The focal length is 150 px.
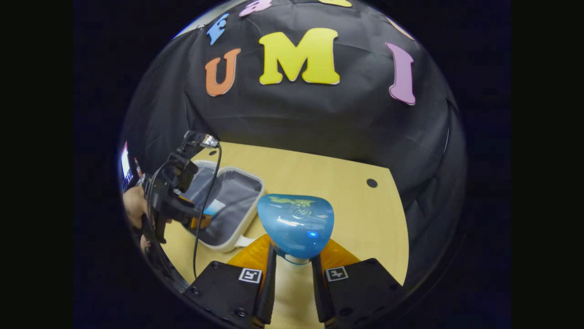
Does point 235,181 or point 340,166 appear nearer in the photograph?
point 235,181

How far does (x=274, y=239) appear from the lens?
0.089 metres

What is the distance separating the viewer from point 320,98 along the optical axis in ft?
1.715

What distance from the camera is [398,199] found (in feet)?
1.555

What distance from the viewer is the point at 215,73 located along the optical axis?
0.552m

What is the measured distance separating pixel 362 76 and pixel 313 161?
1.571 ft

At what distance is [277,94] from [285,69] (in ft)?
0.474

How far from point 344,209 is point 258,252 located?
40.6cm

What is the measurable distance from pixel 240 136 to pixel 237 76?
1.315 ft

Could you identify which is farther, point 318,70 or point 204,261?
point 318,70

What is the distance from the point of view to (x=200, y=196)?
45.0 cm

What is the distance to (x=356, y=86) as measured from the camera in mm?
431

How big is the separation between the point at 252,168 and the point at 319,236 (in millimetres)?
576

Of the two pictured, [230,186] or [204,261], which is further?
[230,186]

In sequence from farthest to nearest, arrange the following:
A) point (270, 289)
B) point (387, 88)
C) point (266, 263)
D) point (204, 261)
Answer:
point (387, 88) > point (204, 261) > point (266, 263) > point (270, 289)

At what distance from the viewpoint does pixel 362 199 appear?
1.587 feet

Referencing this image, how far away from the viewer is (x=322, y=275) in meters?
0.072

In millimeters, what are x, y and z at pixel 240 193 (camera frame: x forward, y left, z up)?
(486, 164, -60)

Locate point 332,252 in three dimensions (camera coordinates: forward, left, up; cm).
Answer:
(10.0, -3.4, -6.6)

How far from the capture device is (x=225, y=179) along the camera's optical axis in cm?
52.7

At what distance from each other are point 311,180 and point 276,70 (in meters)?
0.561

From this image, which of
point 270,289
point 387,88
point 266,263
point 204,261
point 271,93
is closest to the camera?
point 270,289

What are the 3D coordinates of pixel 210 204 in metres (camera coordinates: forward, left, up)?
(0.441, 0.263, -0.102)
